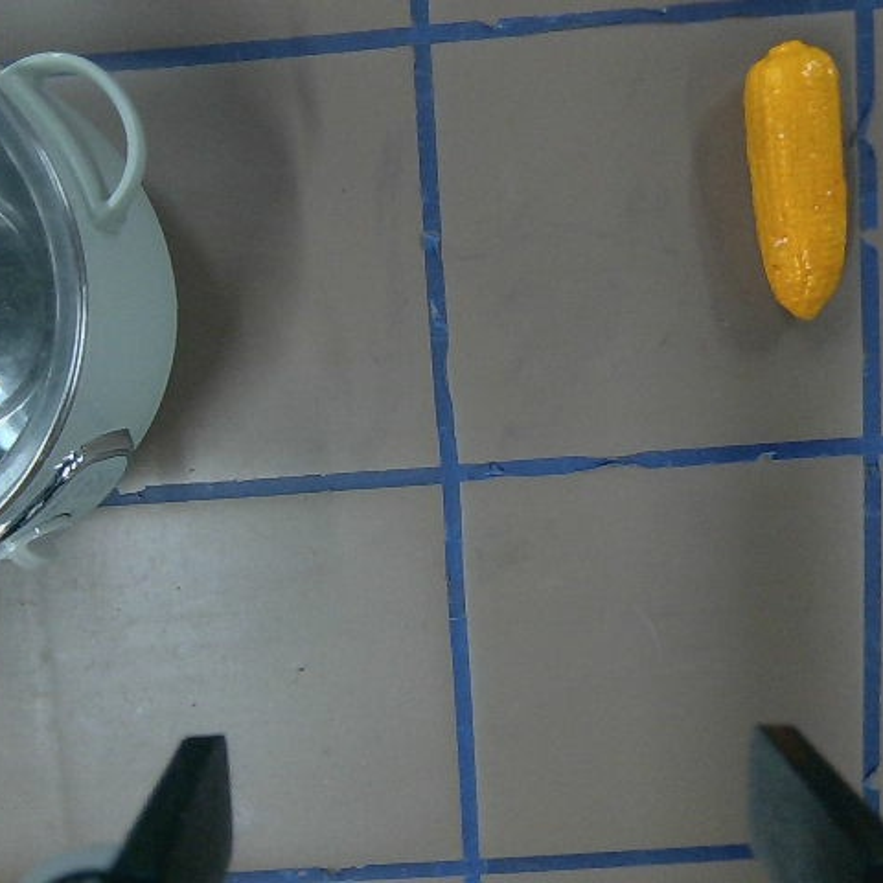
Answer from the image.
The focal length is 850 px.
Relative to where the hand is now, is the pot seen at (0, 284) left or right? Left.
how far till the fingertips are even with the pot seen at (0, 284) 0.288 m.
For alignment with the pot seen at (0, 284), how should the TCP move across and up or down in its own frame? Left by 0.228 m, up by 0.113 m.
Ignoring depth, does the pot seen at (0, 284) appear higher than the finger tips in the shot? Yes.
